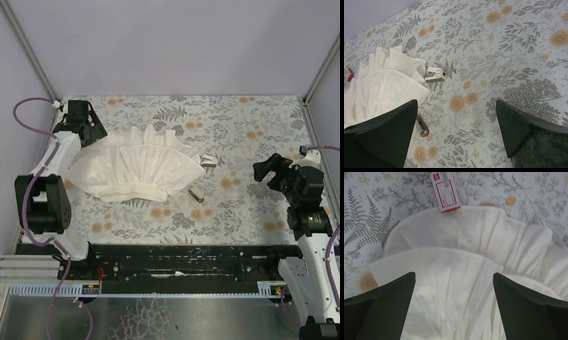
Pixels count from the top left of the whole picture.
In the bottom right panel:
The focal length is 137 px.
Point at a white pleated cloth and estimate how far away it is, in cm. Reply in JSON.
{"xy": [459, 259], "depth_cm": 24.4}
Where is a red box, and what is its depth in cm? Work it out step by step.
Location: (445, 193)
Edges: (435, 193), (455, 187)
Size in pixels = √((455 - 435)² + (193 - 187)²) = 21 px
True size ≈ 3.7 cm
Distance = focal length × true size / size in pixels = 137 × 3.7 / 21 = 24.1 cm
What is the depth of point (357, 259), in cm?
25.2
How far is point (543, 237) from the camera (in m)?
0.26
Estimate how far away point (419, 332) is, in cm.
24.3
